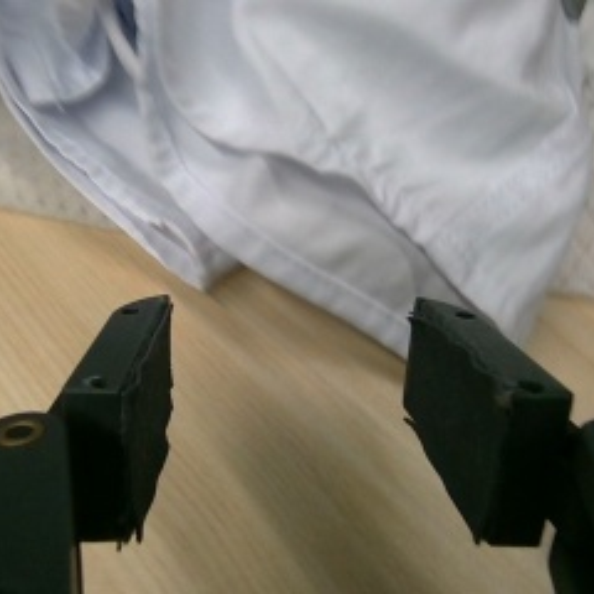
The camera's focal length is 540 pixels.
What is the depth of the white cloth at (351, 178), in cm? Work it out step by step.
Real span ≈ 13.2 cm
Edges: (68, 178), (587, 178)
Apparent span = 587 - 68 = 519 px
Depth = focal length · real span / apparent span = 540 · 13.2 / 519 = 13.7 cm
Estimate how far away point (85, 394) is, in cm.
6.8
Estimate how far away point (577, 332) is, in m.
0.132
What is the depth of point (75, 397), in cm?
6.8
